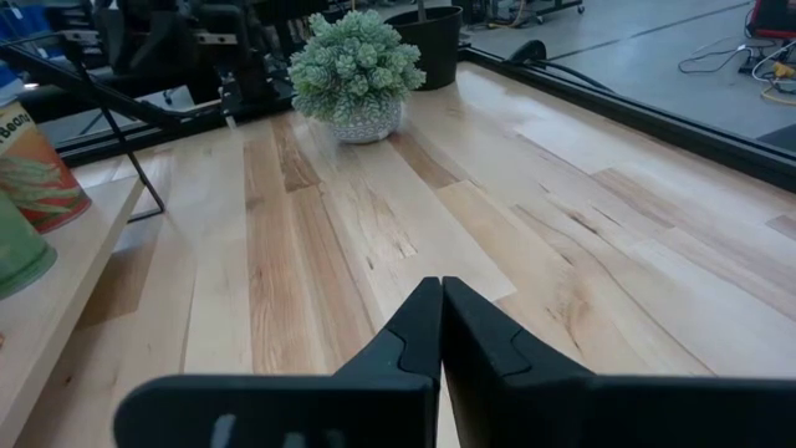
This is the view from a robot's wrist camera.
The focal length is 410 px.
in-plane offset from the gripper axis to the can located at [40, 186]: 30.6 centimeters left / 3.0 centimeters down
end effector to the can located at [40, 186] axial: 22.3 centimeters
